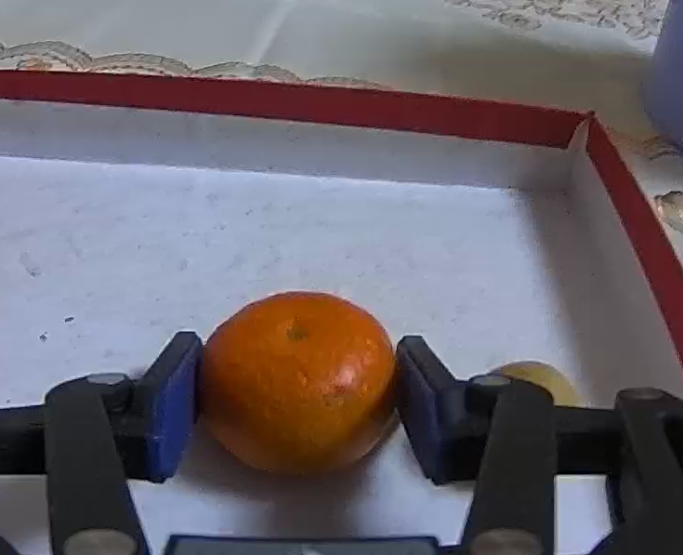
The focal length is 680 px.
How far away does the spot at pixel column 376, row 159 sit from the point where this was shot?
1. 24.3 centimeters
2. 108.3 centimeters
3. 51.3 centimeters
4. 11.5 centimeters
1
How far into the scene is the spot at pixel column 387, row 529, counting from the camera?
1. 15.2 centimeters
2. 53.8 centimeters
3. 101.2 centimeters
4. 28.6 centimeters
1
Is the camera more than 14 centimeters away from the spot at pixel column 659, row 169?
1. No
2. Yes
2
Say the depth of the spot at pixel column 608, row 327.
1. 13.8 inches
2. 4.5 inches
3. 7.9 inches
3
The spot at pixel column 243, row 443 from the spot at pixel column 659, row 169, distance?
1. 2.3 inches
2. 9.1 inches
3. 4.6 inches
2
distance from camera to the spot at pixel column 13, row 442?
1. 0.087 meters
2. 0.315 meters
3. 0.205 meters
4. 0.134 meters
1
